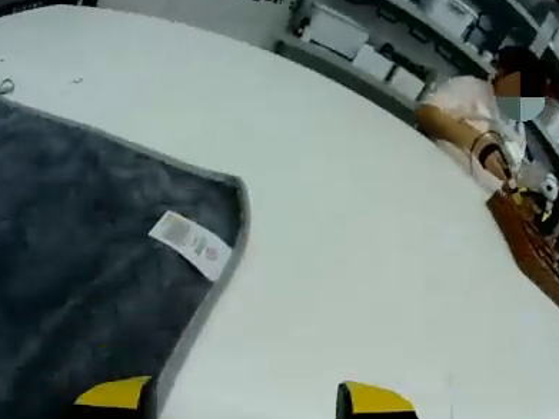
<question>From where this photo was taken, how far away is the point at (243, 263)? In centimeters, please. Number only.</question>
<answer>20.5</answer>
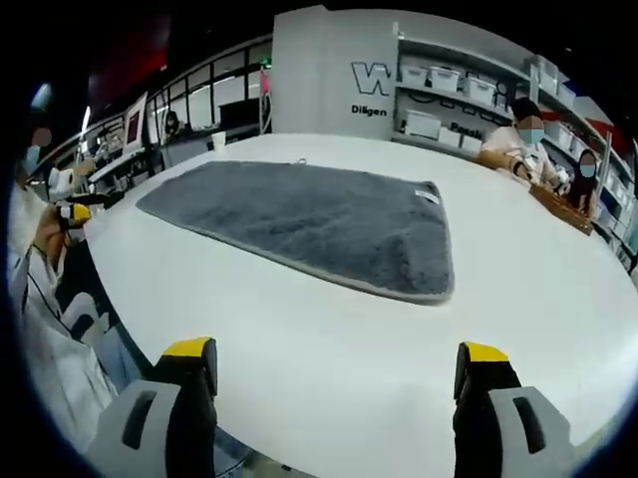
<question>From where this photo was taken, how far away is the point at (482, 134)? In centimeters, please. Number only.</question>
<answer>184.3</answer>
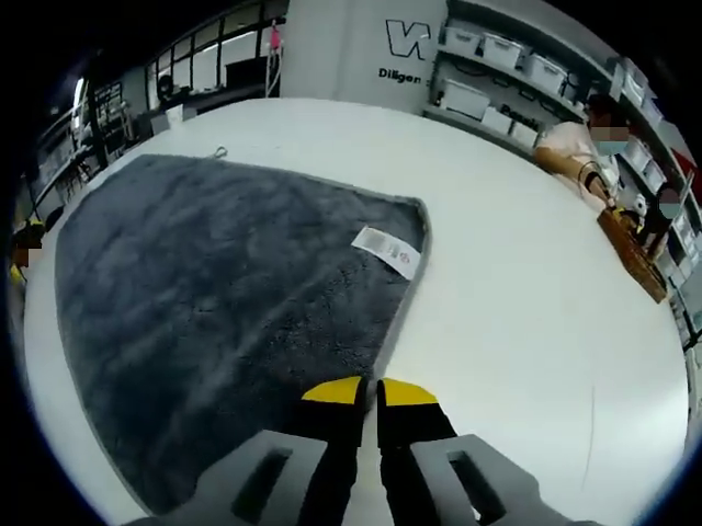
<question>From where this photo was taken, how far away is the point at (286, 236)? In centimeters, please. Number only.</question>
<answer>17.7</answer>
